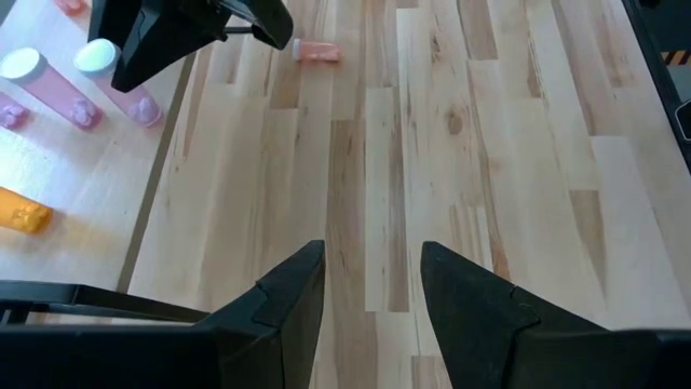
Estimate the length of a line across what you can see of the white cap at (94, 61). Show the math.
True size ≈ 2.8 cm
Opposite edges: (82, 74), (113, 43)
Size in the image = √((113 - 82)² + (74 - 43)²) = 44 px
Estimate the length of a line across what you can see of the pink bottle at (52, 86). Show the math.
True size ≈ 2.4 cm
Opposite edges: (43, 101), (61, 74)
Size in the image = √((61 - 43)² + (101 - 74)²) = 32 px
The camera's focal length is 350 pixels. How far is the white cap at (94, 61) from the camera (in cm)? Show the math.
Distance = focal length · true size / size in the image = 350 · 2.8 / 44 = 22.3 cm
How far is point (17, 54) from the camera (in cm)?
22.8
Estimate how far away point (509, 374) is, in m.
0.06
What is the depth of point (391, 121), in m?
0.43
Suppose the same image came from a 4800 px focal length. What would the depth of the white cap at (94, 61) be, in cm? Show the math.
Distance = focal length · true size / size in the image = 4800 · 2.8 / 44 = 305.5 cm
